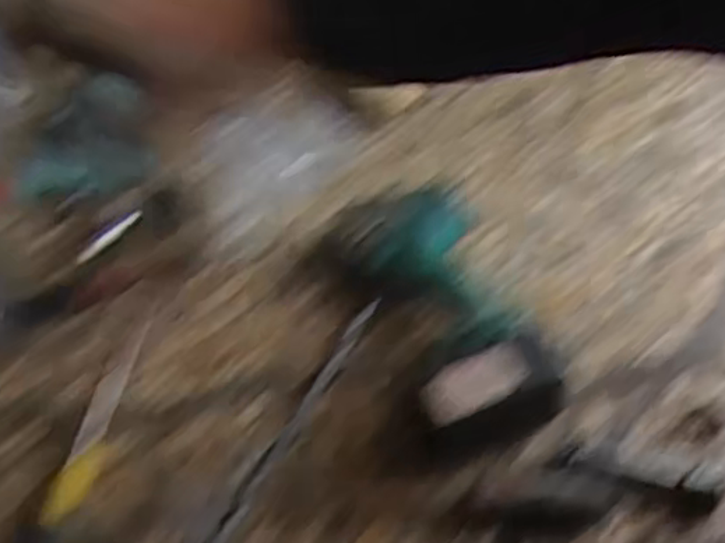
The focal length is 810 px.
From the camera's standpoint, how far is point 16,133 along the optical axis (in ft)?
2.900

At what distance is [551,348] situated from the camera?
2.237ft

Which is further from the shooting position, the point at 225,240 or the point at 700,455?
the point at 225,240

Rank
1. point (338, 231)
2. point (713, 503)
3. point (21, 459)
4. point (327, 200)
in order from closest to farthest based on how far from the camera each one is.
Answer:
point (713, 503) < point (21, 459) < point (338, 231) < point (327, 200)

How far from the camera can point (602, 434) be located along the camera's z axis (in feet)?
2.075

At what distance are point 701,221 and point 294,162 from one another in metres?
0.402

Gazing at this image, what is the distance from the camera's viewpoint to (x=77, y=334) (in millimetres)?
752

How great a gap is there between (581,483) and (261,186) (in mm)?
429

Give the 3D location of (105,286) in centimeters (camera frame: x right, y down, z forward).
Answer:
(-24.0, 1.6, 79.0)

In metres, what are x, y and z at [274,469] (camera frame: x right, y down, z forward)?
(-0.068, 0.155, 0.632)

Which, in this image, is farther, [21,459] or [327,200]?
[327,200]

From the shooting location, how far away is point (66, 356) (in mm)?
740

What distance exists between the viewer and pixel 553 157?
822 mm

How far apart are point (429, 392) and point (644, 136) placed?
426 mm

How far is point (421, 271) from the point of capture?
0.740 m

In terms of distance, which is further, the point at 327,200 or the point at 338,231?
the point at 327,200

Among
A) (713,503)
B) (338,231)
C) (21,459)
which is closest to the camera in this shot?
(713,503)

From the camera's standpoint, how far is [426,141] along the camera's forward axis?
84.7 centimetres

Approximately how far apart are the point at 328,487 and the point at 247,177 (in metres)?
0.323

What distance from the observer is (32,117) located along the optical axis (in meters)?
0.871

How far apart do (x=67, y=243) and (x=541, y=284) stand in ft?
1.498

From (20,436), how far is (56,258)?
20.9 centimetres

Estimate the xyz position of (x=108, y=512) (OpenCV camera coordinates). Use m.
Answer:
(-0.193, 0.185, 0.630)
